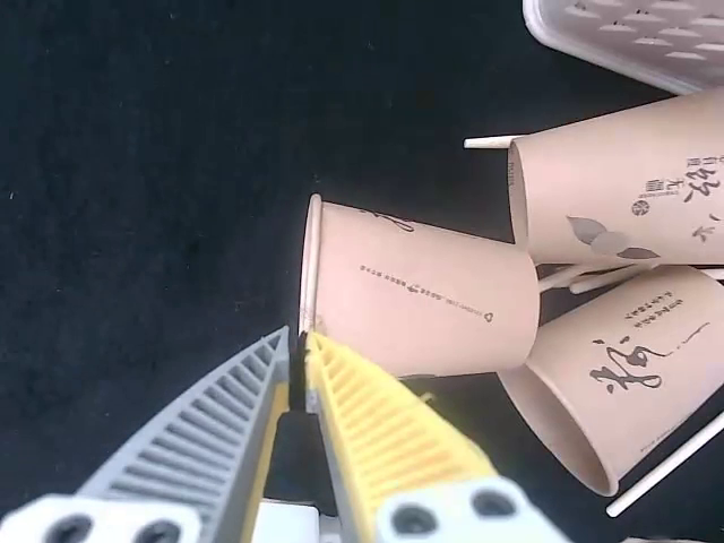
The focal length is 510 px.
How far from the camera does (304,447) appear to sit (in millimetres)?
250

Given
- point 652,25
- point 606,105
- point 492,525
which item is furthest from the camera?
point 606,105

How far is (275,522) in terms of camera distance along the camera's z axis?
245 millimetres

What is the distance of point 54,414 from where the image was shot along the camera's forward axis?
0.785ft

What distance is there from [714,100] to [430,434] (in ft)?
0.583

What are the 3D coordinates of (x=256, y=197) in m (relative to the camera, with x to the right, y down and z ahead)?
(-0.041, -0.030, 0.227)

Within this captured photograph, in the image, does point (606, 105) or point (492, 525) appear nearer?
point (492, 525)

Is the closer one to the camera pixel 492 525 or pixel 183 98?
pixel 492 525

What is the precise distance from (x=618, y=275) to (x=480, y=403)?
8.8 centimetres

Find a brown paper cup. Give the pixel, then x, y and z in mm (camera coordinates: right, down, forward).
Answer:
(417, 301), at (22, 12, 166)

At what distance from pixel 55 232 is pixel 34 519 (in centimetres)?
18.2

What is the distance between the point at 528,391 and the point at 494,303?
92mm

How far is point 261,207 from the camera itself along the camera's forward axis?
0.748 ft

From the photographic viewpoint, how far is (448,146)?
230 millimetres

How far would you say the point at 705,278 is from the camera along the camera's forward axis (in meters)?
0.219

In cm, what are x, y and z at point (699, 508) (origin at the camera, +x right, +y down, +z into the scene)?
(18.7, 13.0, 27.2)

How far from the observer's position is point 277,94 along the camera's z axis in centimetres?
21.9

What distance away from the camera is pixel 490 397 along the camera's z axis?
0.255 metres
